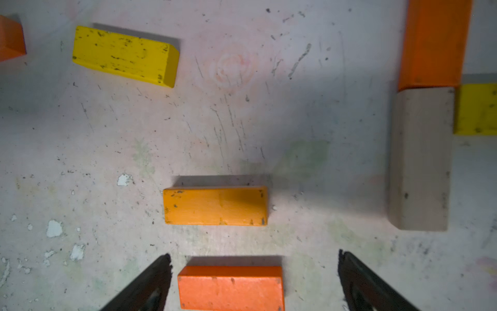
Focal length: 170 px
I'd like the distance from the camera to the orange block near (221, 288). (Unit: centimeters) 14.5 cm
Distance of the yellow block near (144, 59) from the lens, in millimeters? 144 mm
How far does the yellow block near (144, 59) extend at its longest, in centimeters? 9.2 cm
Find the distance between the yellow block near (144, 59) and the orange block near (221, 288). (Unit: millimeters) 187 mm
